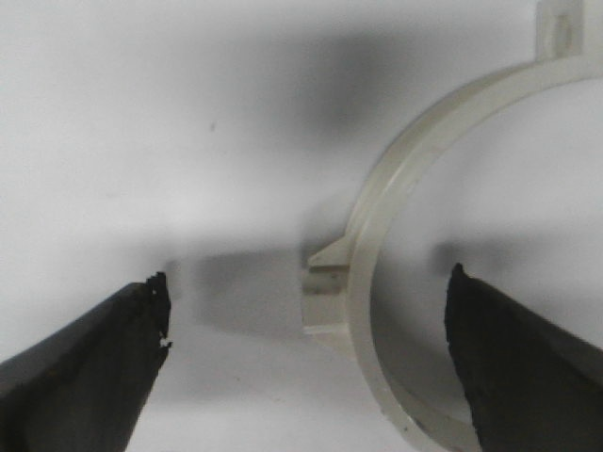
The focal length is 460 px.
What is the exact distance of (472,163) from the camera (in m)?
0.13

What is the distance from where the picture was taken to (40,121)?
0.400 feet

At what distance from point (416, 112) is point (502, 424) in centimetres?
7.7

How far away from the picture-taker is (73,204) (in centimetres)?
12.7

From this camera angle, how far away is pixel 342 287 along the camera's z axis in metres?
0.12

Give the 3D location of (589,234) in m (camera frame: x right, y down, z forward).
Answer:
(0.084, 0.009, 0.136)

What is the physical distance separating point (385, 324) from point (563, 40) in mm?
88

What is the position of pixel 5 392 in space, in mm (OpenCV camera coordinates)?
(-41, 26, 64)

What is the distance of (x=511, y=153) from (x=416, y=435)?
0.08 meters

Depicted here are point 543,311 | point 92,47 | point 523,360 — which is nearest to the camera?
point 523,360

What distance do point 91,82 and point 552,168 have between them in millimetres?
127

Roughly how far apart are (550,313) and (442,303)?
0.03 meters

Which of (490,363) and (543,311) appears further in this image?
(543,311)

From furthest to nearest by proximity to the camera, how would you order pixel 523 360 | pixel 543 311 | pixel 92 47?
1. pixel 543 311
2. pixel 92 47
3. pixel 523 360

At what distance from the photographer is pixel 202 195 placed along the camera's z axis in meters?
0.13

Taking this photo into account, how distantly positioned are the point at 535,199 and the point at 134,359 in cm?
11.3

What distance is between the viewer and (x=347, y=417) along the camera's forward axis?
145 millimetres

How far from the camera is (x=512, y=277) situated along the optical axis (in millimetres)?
137

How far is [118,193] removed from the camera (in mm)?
127

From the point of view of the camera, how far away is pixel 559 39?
11.6cm

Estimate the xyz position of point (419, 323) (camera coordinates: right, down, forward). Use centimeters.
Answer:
(3.5, 3.5, 13.6)

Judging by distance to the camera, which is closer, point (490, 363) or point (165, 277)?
point (490, 363)

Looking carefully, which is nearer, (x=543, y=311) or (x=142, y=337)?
(x=142, y=337)
